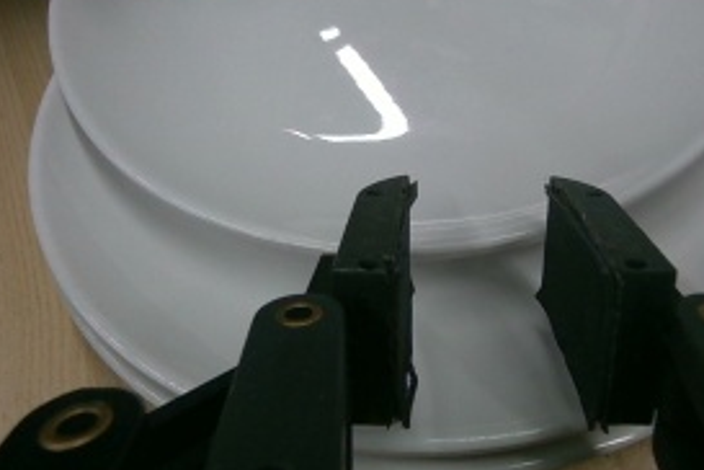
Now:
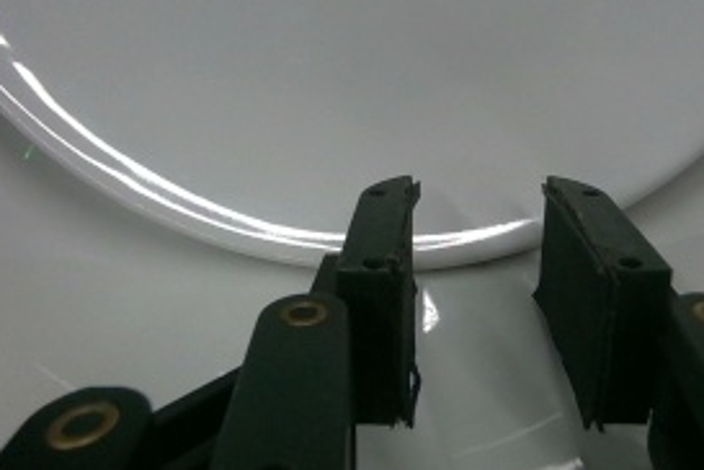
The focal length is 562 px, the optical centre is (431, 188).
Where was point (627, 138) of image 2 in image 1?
[667, 116]
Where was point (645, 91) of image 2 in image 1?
[685, 75]
